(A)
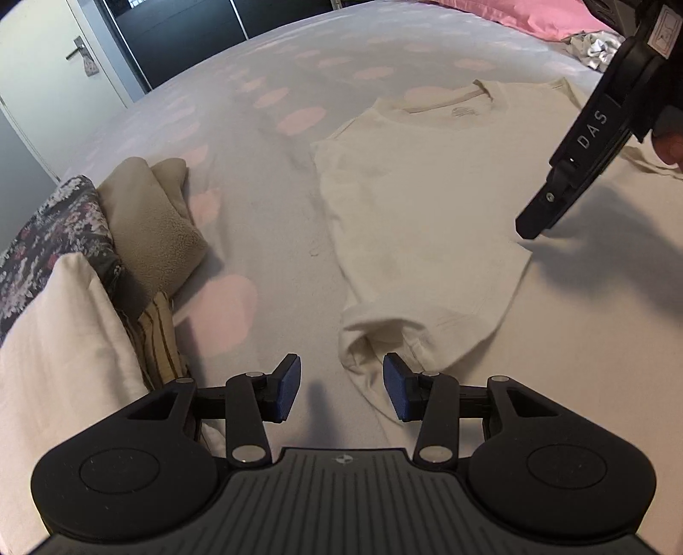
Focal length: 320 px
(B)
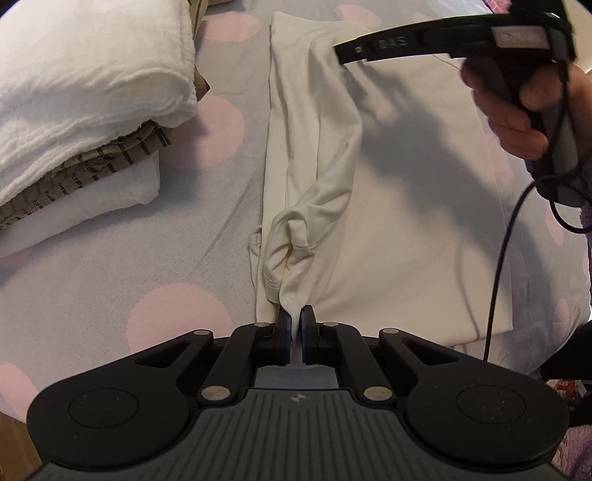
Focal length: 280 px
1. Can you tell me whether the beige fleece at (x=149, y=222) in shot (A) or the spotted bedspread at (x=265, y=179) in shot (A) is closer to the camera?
The beige fleece
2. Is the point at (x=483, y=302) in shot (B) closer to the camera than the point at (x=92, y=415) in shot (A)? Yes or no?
No
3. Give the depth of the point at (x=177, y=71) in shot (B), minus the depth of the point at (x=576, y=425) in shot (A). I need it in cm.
2.4 cm
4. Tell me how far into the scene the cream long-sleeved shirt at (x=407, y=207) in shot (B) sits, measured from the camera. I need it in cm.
20.1 cm
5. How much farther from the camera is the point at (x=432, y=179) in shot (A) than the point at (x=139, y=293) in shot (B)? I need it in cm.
9.7 cm
